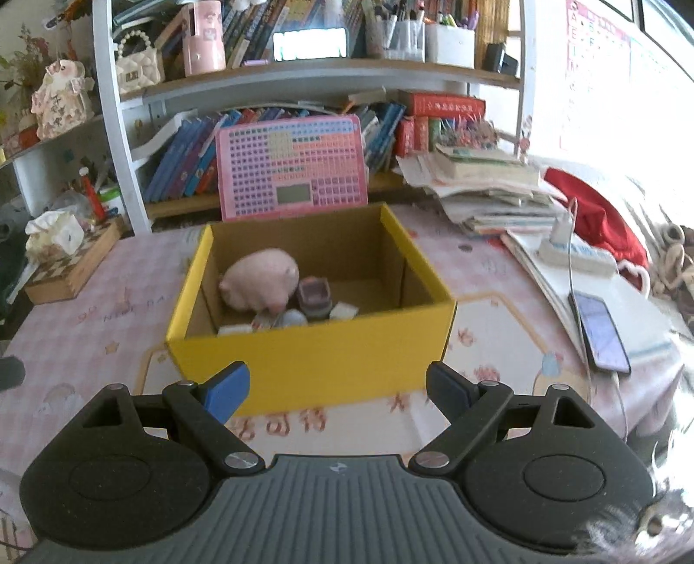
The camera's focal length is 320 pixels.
the spot at pixel column 391, row 226 camera distance: 0.39 m.
range to the spot at pixel column 340, row 344: 0.26 m.
camera range to the spot at pixel column 580, row 365: 0.32 m.
nearest to cam (the spot at pixel column 533, row 155|the spot at pixel column 373, row 259): The spot at pixel column 373, row 259.
the spot at pixel column 281, row 362 camera depth: 0.26 m.
lens-to-spot at pixel column 268, row 378 distance: 0.27 m.
measured distance the spot at pixel column 340, row 344 to the spot at pixel column 373, row 259: 0.23 m.
Distance (the spot at pixel column 533, row 155, the spot at pixel column 281, row 362): 1.18 m.
